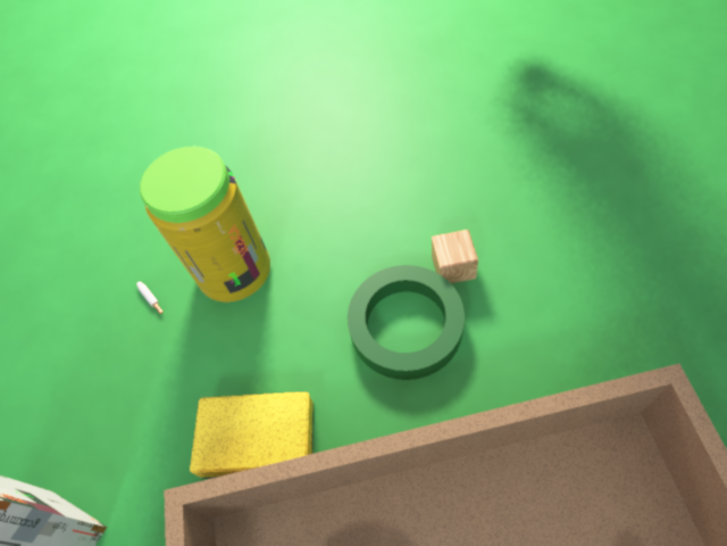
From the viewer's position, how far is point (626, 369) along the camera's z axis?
0.509 meters

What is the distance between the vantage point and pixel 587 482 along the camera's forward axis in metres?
0.461

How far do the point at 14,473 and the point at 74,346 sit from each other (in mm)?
126

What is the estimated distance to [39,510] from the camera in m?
0.398

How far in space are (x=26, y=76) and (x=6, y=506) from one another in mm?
665

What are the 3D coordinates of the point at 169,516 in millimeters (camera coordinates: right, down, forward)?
(-141, 177, 410)

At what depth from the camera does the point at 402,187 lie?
63.9 centimetres

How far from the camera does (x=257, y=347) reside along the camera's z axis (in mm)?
555

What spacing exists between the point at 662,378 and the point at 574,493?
0.386ft

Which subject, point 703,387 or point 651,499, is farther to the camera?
point 703,387

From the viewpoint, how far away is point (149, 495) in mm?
493

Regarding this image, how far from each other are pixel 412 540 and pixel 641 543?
175 mm

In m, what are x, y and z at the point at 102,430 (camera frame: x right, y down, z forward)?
(-0.243, 0.147, 0.527)

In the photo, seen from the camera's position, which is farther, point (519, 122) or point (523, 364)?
point (519, 122)

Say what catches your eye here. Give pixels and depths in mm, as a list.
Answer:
- sponge [250,432]: 483 mm
- jar [206,222]: 470 mm
- block [454,256]: 543 mm

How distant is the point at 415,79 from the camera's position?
2.386ft

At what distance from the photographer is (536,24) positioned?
29.84 inches

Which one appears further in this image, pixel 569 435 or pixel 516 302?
pixel 516 302
